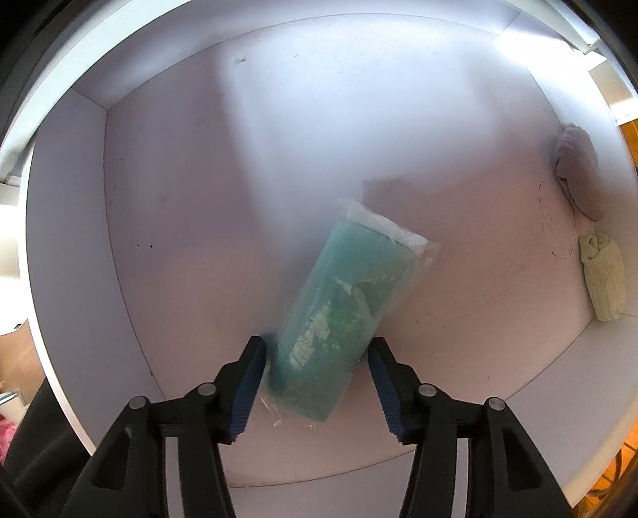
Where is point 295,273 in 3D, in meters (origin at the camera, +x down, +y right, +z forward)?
(-0.001, -0.011, 0.120)

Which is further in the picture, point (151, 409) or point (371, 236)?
point (371, 236)

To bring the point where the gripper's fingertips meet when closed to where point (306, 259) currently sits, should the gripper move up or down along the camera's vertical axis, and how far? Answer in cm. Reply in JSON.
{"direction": "up", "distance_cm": 4.3}

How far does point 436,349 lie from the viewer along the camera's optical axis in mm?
122

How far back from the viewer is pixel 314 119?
113 millimetres

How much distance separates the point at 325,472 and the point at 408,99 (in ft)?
0.804

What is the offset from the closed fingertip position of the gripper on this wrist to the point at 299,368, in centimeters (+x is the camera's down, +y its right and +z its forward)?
(0.8, -0.9, -2.2)

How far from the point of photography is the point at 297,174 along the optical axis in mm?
115

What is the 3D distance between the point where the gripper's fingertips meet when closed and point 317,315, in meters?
0.032

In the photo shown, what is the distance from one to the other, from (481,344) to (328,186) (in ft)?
0.420

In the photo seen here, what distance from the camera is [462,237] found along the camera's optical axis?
0.117m

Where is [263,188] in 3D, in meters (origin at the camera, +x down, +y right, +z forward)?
(-0.044, -0.028, 0.116)

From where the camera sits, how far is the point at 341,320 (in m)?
0.104

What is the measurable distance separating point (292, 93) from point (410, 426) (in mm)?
164

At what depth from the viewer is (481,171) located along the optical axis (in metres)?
0.114

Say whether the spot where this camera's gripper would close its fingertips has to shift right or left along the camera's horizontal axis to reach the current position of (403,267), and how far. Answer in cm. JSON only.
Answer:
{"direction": "right", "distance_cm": 3.7}

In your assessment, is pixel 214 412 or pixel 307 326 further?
pixel 307 326

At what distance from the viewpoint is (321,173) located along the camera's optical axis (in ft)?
0.378

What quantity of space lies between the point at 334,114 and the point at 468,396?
0.188 meters

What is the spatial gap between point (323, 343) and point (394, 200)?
0.078 meters

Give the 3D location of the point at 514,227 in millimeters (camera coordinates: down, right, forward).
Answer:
(-31, 124, 116)

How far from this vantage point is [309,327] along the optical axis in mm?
106

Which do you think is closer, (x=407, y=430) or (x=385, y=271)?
(x=407, y=430)

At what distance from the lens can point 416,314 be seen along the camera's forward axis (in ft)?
0.397
